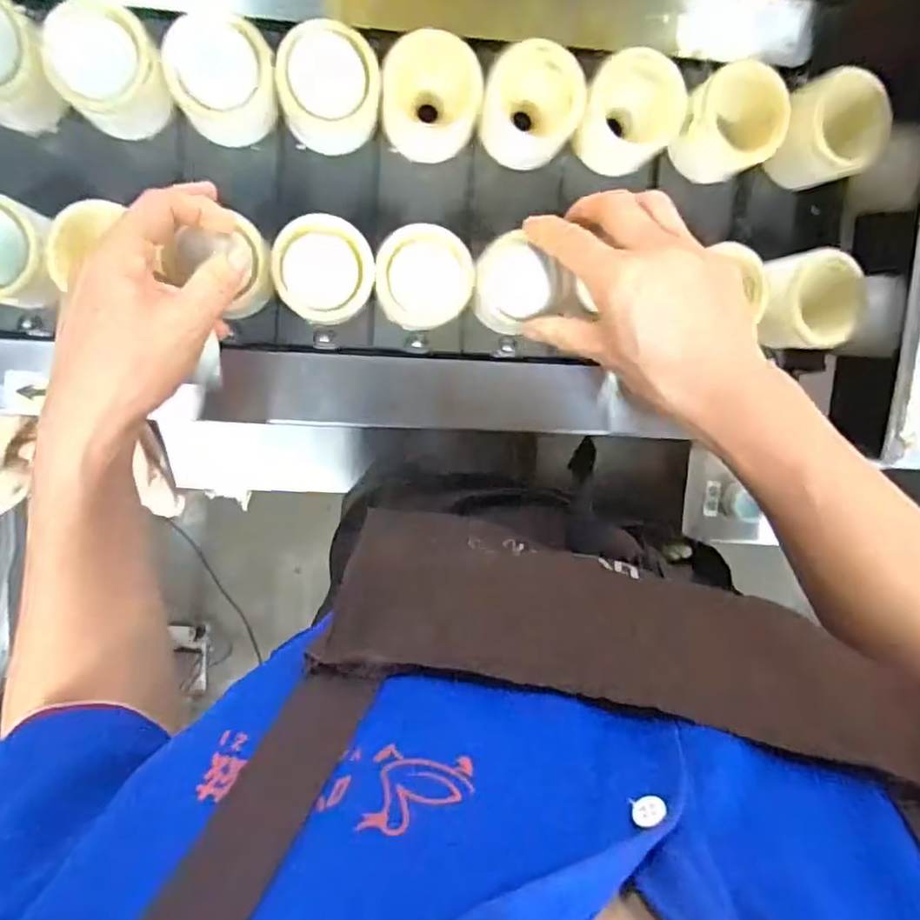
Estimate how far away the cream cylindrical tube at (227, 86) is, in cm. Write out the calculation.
Endpoints: (219, 10), (219, 146)
Actual size ≈ 8.2 cm
Apparent size = 146 - 10 = 136 px
Focal length ≈ 660 px
Distance from the camera = focal length × actual size / apparent size = 660 × 8.2 / 136 = 39.8 cm
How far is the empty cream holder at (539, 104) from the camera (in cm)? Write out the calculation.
Endpoints: (530, 38), (530, 170)
Actual size ≈ 8.3 cm
Apparent size = 170 - 38 = 132 px
Distance from the camera = focal length × actual size / apparent size = 660 × 8.3 / 132 = 41.5 cm
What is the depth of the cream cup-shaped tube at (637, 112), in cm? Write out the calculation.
Endpoints: (629, 48), (628, 174)
Actual size ≈ 8.0 cm
Apparent size = √((629 - 628)² + (174 - 48)²) = 126 px
Distance from the camera = focal length × actual size / apparent size = 660 × 8.0 / 126 = 41.9 cm
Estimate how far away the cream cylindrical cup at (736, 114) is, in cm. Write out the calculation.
Endpoints: (727, 63), (727, 180)
Actual size ≈ 7.5 cm
Apparent size = 180 - 63 = 117 px
Distance from the camera = focal length × actual size / apparent size = 660 × 7.5 / 117 = 42.3 cm
